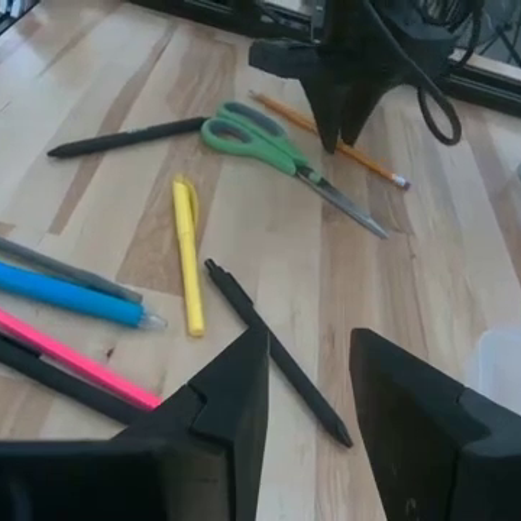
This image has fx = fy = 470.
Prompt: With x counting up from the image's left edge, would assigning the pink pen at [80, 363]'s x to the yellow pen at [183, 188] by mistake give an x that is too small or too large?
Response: too small

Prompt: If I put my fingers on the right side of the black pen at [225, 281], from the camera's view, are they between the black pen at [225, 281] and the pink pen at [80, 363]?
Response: no

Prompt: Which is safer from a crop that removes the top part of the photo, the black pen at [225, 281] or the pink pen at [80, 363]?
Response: the pink pen

